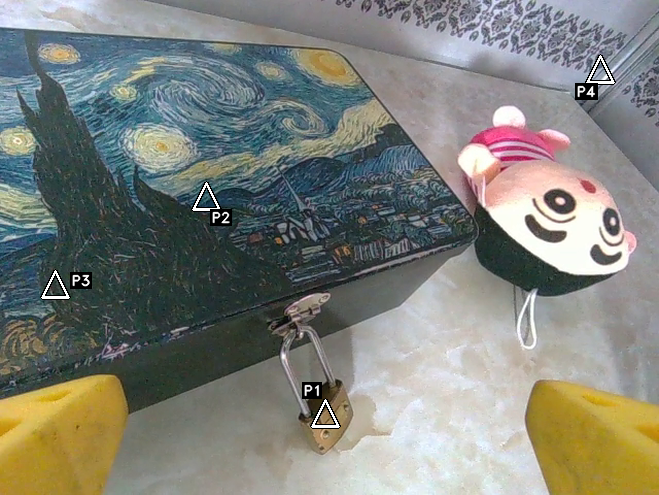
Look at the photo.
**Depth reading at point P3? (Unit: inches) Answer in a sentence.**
The camera sees point P3 at a depth of 5.3 inches.

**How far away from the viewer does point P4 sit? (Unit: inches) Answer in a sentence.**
The distance from the camera to point P4 comes out to 27.2 inches.

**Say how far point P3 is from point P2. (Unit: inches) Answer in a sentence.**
A string stretched from point P3 to point P2 would measure 2.7 inches.

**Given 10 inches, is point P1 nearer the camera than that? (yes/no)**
yes

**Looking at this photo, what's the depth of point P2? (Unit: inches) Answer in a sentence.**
The z-distance from the camera to point P2 is 7.0 inches.

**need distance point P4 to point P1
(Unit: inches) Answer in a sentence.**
A straight line from point P4 to point P1 would be 31.1 inches long.

